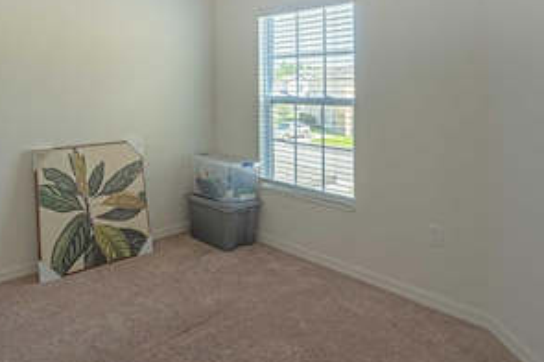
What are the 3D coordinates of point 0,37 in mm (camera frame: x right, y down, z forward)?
(-1967, -1025, 2665)

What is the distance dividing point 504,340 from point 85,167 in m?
2.93

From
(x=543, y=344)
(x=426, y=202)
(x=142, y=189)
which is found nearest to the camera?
(x=543, y=344)

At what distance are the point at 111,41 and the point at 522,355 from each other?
11.1 feet

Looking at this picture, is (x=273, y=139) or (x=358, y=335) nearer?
(x=358, y=335)

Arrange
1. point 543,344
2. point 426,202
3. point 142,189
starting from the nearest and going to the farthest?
point 543,344 → point 426,202 → point 142,189

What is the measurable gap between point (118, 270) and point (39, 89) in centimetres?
152

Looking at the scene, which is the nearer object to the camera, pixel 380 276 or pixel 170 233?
pixel 380 276

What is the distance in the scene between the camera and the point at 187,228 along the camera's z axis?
13.8 feet

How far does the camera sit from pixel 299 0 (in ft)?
11.0

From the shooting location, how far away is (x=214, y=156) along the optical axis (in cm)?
413

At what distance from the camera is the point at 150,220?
12.7 ft

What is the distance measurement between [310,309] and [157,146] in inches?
75.4

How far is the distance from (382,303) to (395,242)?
0.41 meters

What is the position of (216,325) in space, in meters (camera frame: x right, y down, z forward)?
(-0.36, 0.81, 2.66)

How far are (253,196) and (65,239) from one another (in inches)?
63.3

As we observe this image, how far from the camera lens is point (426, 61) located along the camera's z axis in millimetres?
2818

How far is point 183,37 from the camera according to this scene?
3838mm

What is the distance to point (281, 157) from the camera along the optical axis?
3819 mm

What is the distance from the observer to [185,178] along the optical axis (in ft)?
13.5

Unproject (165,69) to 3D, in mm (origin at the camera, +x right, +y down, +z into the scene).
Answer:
(-1029, -1063, 3761)

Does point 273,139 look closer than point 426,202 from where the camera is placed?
No

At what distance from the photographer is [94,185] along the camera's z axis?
333cm
